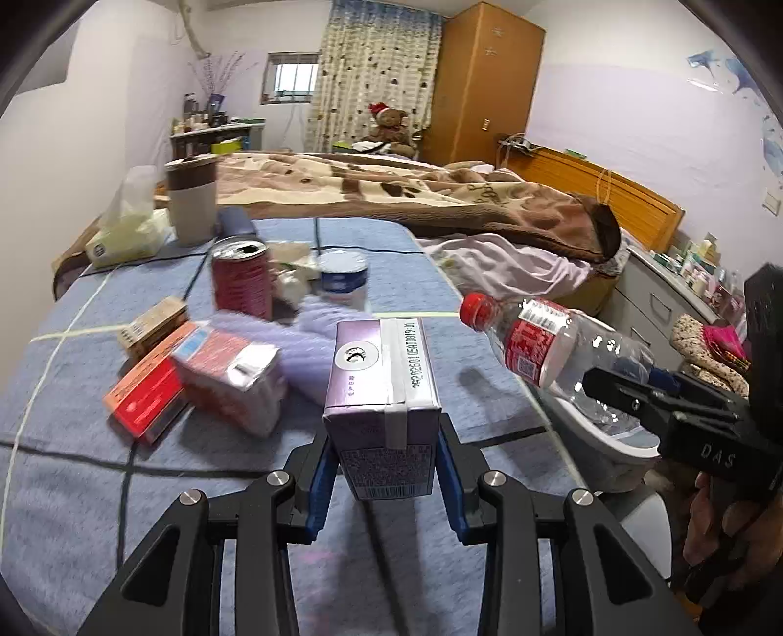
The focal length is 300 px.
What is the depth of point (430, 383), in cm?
9.3
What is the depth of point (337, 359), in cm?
10.4
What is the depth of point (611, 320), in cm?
85.0
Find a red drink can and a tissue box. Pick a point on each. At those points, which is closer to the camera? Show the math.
Red drink can: pixel (240, 261), depth ≈ 19.6 cm
Tissue box: pixel (381, 411), depth ≈ 8.6 cm
Comparison: 8.6 < 19.6
Closer to the camera: tissue box
